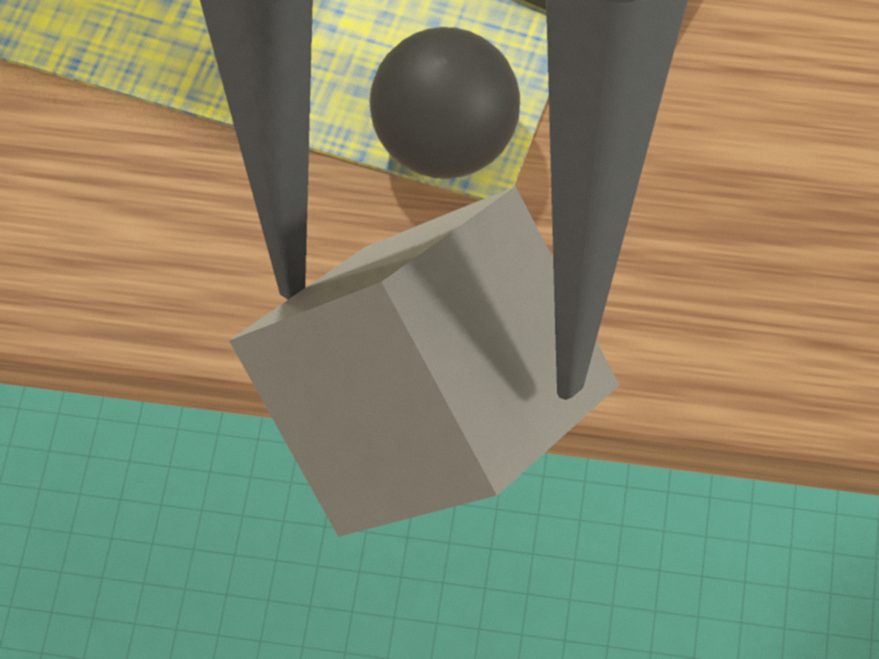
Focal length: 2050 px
Q1. Tell which is farther away: the ball at (445, 102) or the cube at (421, 367).
A1. The ball.

Q2. Estimate depth: the spot at (583, 599). [mm] No need to be exact. Don't use digits.
A2. One thousand five hundred six millimetres.

Q3. Kindly provide the distance between the spot at (66, 383) and the spot at (433, 329). [mm] No need to be exact. Don't use digits.
A3. Three hundred eighty-three millimetres.

Q4. Please tell me the depth of the spot at (280, 358) as seen from the camera. [mm] No need to be exact. Don't use digits.
A4. Four hundred forty millimetres.

Q5. Which sits closer to the camera, the spot at (433, 329) or the spot at (158, 559), in this frame?
A5. The spot at (433, 329).

Q6. Please tell me the depth of the spot at (352, 243) as seen from the camera. [mm] No need to be exact. Don't use digits.
A6. Seven hundred seventy-nine millimetres.

Q7. So is the spot at (66, 383) further from the camera than 2000 millimetres, would you say?
A7. No.

